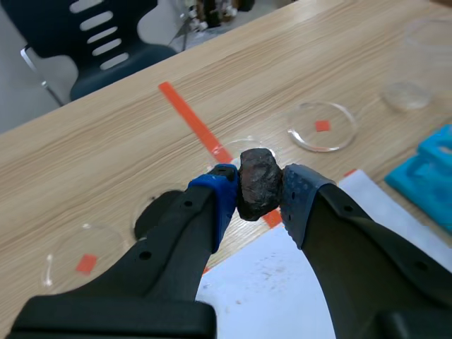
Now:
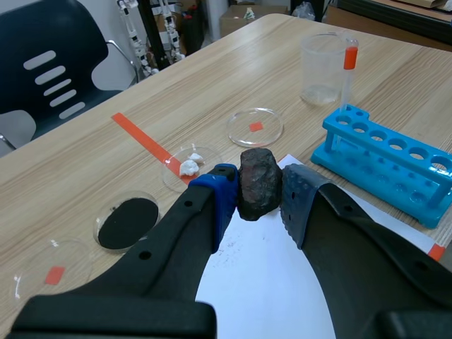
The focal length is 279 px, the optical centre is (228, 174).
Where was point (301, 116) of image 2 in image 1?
[378, 121]
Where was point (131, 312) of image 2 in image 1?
on the gripper
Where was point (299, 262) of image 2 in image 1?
hidden
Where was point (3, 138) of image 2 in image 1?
[45, 84]
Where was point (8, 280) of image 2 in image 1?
[41, 258]
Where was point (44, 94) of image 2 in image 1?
[88, 41]
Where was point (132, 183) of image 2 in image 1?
[175, 171]
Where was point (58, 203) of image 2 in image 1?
[95, 180]
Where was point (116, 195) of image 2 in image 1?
[157, 183]
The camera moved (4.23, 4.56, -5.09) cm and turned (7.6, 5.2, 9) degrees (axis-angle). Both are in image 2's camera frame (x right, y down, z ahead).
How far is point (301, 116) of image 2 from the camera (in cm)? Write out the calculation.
In image 1: (378, 121)
Lens distortion: small
With the camera's turn undone = (378, 121) rotated by (-7.6, -5.2, -9) degrees = (338, 140)
Shift in x = 338 - 301 = 37 px
Pixels from centre = 338 - 228 = 110 px
Depth = (focal length * move right - pixels from centre * move ahead) / shift = (279 * 4.23 - 110 * (-5.09)) / 37 = (1180.17 - (-559.9)) / 37 = 1740.07 / 37 = 47.0 cm
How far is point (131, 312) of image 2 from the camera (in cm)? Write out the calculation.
In image 1: it moves with the camera, so can't triangulate
Depth by eye ≈ 5.2 cm
